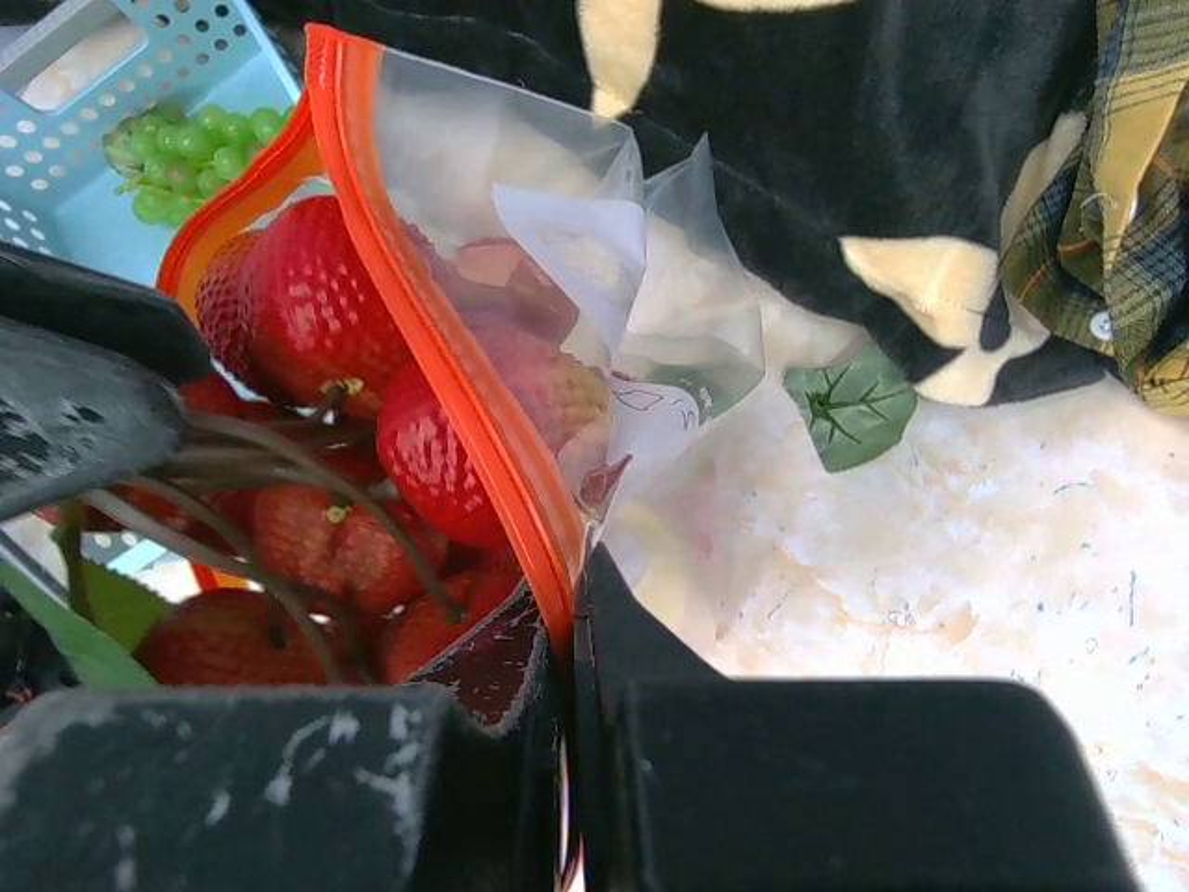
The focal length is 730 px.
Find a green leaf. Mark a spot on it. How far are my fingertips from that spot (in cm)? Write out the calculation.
Where the fingertips would meet: at (576, 551), depth ≈ 14.9 cm
Green leaf: at (857, 404), depth ≈ 35.8 cm
Ahead = object depth - fingertip depth = 35.8 - 14.9 = 20.9 cm
Right of the fingertips ≈ 13.3 cm
Down from the fingertips ≈ -4.4 cm
Total distance = √(ahead² + right² + down²) = √(20.9² + 13.3² + (-4.4)²) = 25.2 cm
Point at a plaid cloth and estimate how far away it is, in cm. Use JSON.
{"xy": [1117, 186], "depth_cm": 20.5}
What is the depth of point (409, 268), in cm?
11.1
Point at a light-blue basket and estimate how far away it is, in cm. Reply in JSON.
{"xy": [205, 51], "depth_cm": 43.5}
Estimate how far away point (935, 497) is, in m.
0.350
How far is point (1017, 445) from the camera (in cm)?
34.6
